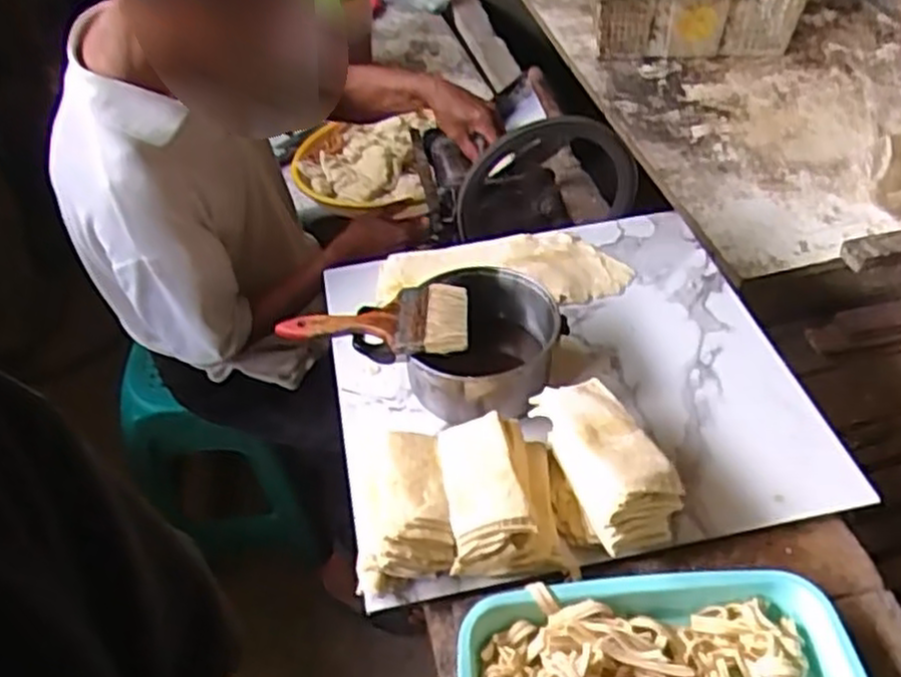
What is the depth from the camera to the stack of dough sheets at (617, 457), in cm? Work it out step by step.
Edges: (573, 384), (655, 547)
Real size parallel to the image plane ≈ 16.6 cm
Size in pixels = sqrt((655 - 573)^2 + (547 - 384)^2) = 182 px
Focal length ≈ 790 px
Distance = focal length * real size / size in pixels = 790 * 16.6 / 182 = 72.1 cm
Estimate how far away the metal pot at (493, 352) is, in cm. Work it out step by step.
Edges: (407, 357), (551, 357)
Real size parallel to the image plane ≈ 15.3 cm
Size in pixels = 551 - 407 = 144 px
Distance = focal length * real size / size in pixels = 790 * 15.3 / 144 = 83.9 cm
